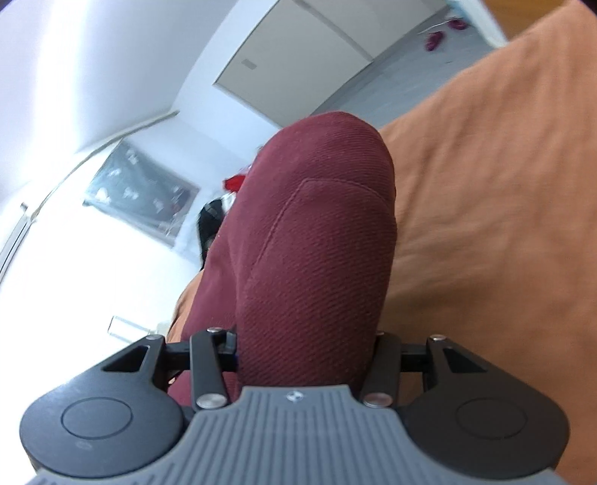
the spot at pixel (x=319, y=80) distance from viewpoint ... 2.5 metres
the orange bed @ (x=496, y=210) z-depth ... 0.2 metres
